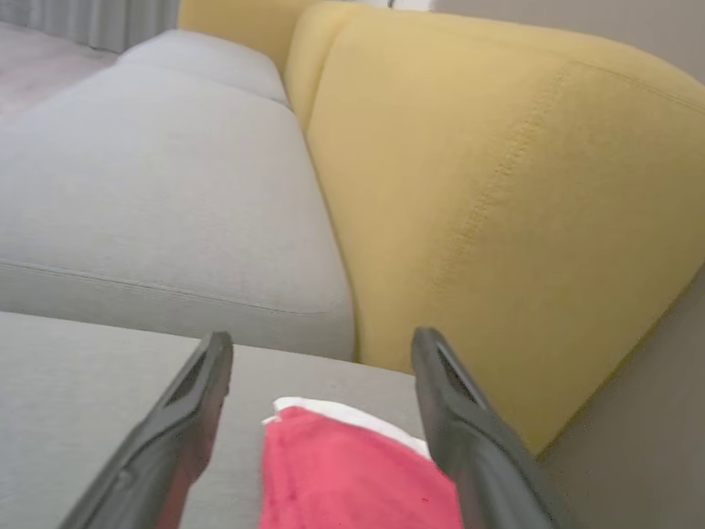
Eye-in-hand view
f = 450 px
(1) Work out how far the spot at (60, 239) is from the folded red garment at pixel (350, 510).
Solution: 420 millimeters or so.
(2) Find the distance between the folded red garment at pixel (350, 510) and the camera.
Solution: I'd estimate 211 millimeters.
(3) depth of the spot at (434, 216)
Solution: Estimated at 503 millimeters.
(4) Tell me how far into the scene the spot at (665, 130) sits, measured from the camera.
Solution: Its depth is about 432 millimeters.
(5) In three-dimensional space, how far apart are the spot at (609, 423) and the spot at (649, 385)?
Solution: Around 73 millimeters.
